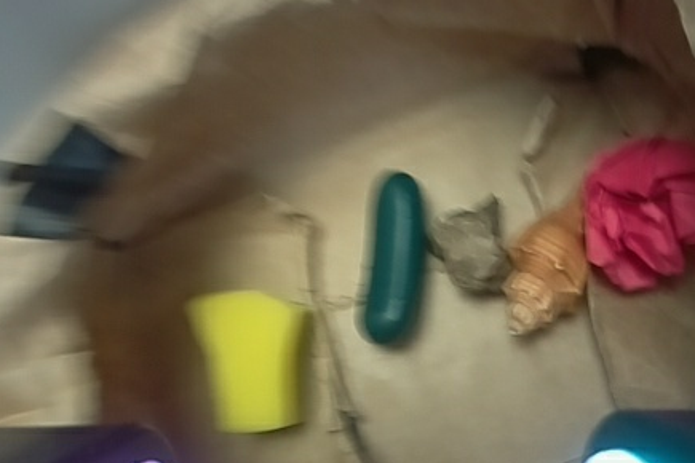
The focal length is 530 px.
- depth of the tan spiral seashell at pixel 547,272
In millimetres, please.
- About 198 millimetres.
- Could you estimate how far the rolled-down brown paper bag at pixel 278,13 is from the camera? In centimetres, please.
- Around 18.3 centimetres.
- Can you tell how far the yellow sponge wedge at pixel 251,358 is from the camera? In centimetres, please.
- Estimated at 20.1 centimetres.
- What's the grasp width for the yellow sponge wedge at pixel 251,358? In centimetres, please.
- About 3.8 centimetres across.
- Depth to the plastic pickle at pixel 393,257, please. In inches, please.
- It's about 8.3 inches away.
